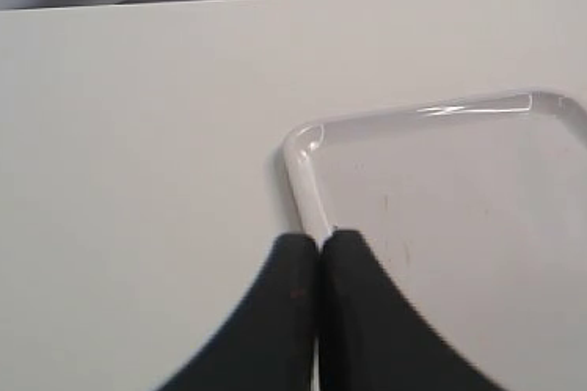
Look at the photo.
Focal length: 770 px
(1) Given the gripper's current pointing direction, how far ahead of the fingertips is the tray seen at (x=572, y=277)? In inches, please.
Solution: 8.5
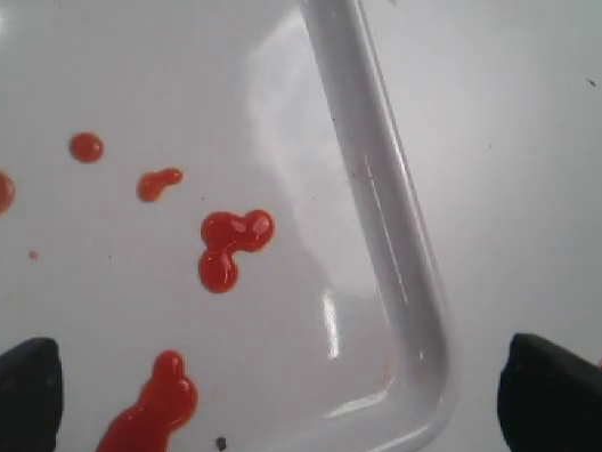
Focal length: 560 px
(2) Given the gripper's current pointing direction, how far ahead of the fingertips is the tray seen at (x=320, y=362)? In inches, please.
Solution: 2.2
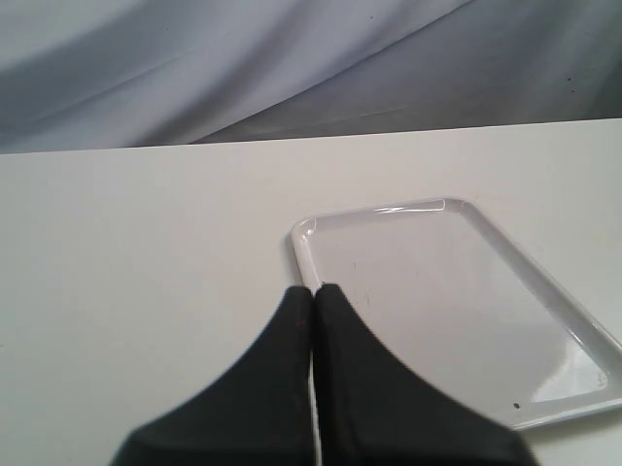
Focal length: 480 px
(3) Given the gripper's current pointing direction, how far ahead of the fingertips is the tray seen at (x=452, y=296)? In inches, please.
Solution: 9.2
